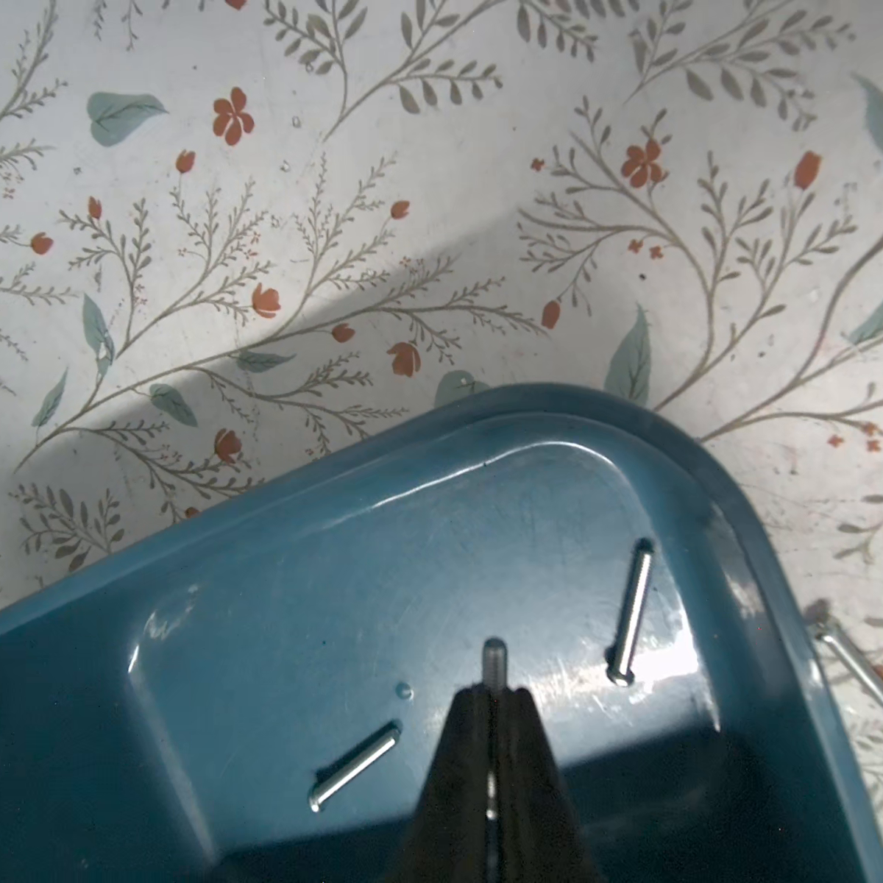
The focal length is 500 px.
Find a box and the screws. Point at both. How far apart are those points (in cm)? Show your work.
Box: at (286, 594), depth: about 19.3 cm
Screws: at (631, 612), depth: about 17.0 cm
Offset in the image plane: about 12.8 cm
Depth offset = 19.3 - 17.0 = 2.3 cm
Distance = sqrt(offset in the image plane^2 + depth offset^2) = sqrt(12.8^2 + 2.3^2) = 13.0 cm
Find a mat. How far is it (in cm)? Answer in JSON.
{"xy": [349, 151], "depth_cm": 17.6}
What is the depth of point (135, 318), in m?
0.20
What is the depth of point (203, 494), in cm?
19.9
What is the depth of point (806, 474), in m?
0.16
